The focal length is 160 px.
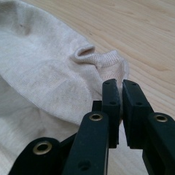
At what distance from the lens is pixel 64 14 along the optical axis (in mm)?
310

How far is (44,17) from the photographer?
160mm

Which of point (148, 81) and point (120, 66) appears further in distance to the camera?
point (148, 81)

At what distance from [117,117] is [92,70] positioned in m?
0.054

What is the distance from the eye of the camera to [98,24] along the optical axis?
0.286 m

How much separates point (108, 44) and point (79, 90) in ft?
0.517

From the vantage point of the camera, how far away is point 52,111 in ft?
0.347

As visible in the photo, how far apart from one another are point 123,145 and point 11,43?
5.69 inches

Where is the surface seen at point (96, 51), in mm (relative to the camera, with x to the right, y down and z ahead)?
(14, -54, 237)

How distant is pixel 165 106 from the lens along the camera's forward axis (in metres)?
0.174

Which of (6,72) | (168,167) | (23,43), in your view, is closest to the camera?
(168,167)

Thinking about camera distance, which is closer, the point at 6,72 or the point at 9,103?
the point at 6,72

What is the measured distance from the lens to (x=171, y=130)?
0.058 metres

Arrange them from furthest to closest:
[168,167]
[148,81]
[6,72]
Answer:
[148,81] → [6,72] → [168,167]

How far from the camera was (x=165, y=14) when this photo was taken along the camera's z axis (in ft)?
1.023

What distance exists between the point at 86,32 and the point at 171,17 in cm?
18.2

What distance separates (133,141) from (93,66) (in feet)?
0.224

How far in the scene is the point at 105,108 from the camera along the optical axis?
77 mm

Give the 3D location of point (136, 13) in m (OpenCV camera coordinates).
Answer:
(0.099, -0.151, 0.313)

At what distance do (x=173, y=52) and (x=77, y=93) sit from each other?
19.7cm

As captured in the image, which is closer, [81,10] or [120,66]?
[120,66]

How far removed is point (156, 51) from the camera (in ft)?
0.774

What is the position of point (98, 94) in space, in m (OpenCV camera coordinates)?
(0.008, 0.005, 0.112)
